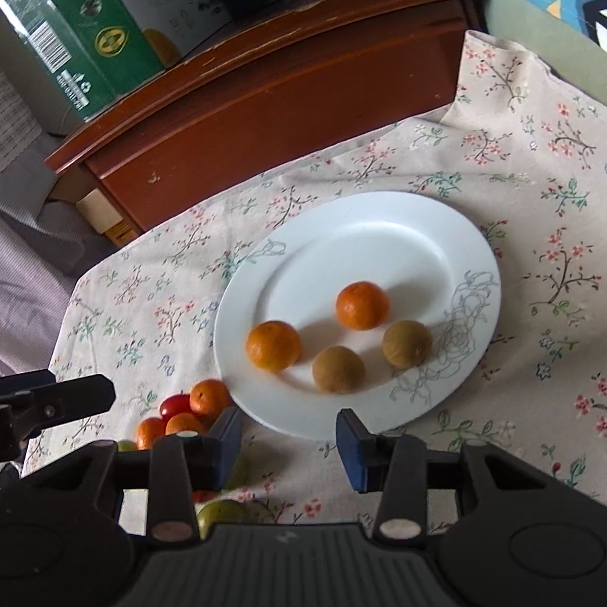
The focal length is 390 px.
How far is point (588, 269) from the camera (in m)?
0.198
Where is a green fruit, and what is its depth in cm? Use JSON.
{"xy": [219, 510], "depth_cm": 20.0}
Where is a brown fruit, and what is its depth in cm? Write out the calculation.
Pixel: (338, 370)
Endpoints: (312, 369), (364, 369)
Size in pixels = 364 − 312 = 52 px
True size ≈ 3.0 cm
Depth = focal length × true size ÷ size in pixels = 390 × 3.0 ÷ 52 = 22.5 cm
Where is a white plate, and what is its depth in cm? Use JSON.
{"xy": [436, 268], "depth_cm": 25.0}
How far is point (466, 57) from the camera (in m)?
0.255
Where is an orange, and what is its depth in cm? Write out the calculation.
Pixel: (361, 306)
Endpoints: (335, 306), (389, 306)
Size in pixels = 389 − 335 = 54 px
True size ≈ 3.3 cm
Depth = focal length × true size ÷ size in pixels = 390 × 3.3 ÷ 54 = 23.8 cm
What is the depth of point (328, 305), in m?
0.274
